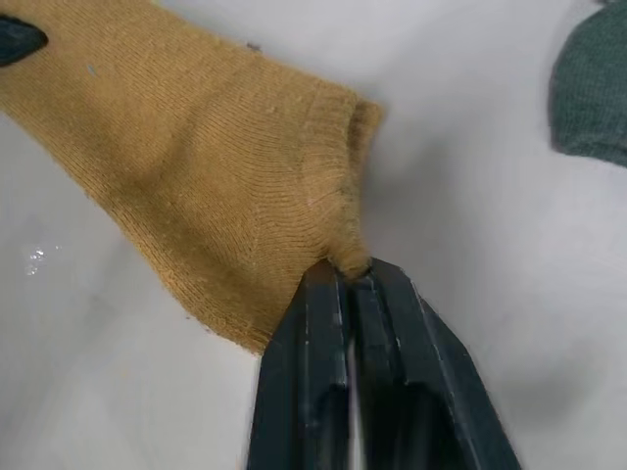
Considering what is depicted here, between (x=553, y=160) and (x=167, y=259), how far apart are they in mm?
129

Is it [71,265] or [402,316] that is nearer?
[402,316]

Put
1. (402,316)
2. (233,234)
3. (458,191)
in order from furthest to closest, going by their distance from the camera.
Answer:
(458,191)
(233,234)
(402,316)

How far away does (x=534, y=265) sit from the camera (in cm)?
12.4

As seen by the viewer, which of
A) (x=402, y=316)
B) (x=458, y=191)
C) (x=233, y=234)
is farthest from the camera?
(x=458, y=191)

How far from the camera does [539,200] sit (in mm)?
129

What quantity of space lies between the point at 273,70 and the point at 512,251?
9.7 centimetres

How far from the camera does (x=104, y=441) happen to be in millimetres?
132

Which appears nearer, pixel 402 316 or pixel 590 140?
pixel 402 316

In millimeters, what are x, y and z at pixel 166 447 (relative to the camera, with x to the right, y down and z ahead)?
(-48, 71, 128)

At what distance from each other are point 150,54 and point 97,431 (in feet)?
0.430

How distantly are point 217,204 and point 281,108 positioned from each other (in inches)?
1.33

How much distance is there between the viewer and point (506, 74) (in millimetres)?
140

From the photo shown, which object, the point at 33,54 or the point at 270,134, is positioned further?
the point at 33,54

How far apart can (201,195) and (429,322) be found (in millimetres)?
75

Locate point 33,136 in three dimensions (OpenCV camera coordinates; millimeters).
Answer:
(-91, -33, 126)

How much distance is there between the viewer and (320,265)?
3.33 inches

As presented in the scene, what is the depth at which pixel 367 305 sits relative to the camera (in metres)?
0.072

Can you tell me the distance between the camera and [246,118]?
0.114 meters

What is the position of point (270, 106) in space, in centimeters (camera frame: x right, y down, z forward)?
(-1.1, -3.8, 11.4)

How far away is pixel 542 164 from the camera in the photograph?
132 mm

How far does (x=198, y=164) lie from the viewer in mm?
116

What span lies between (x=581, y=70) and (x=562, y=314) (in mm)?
86
